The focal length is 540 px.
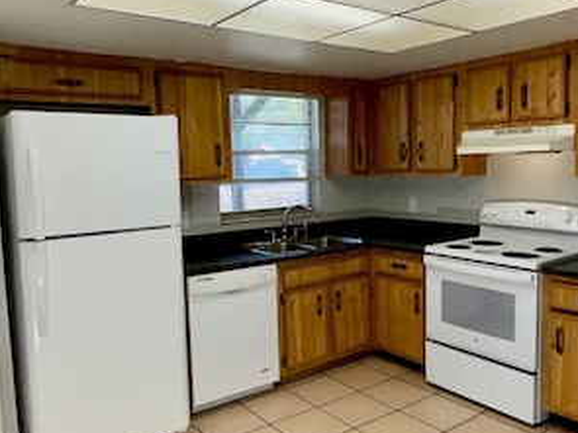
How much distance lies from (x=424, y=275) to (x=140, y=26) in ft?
7.47

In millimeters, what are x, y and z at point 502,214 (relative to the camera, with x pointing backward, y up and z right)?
(-3639, 15, 1484)

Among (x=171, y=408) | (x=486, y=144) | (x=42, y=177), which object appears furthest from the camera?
(x=486, y=144)

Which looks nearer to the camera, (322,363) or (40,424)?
(40,424)

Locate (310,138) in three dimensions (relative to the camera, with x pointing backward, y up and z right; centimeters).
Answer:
(-440, 65, 19)

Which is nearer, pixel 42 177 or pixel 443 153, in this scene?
pixel 42 177

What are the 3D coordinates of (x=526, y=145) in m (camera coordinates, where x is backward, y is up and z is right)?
(-3.17, 0.43, 1.44)

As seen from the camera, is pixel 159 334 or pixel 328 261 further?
pixel 328 261

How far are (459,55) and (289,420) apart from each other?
98.8 inches

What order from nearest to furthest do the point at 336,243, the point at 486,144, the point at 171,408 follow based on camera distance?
the point at 171,408 < the point at 486,144 < the point at 336,243

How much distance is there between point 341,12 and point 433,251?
1635mm

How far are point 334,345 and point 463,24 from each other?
2.26 meters

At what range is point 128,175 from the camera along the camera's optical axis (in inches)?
105

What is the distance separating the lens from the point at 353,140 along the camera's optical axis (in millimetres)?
4288

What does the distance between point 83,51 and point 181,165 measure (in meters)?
0.83

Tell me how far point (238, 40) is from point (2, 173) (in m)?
1.38

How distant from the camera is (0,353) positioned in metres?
2.60

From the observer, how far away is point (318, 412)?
10.6ft

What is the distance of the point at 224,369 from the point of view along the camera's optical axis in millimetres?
3303

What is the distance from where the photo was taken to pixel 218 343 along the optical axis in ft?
10.7

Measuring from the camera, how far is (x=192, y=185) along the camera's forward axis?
3.73 metres

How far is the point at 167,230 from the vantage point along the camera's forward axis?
110 inches

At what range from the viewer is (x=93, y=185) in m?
2.57
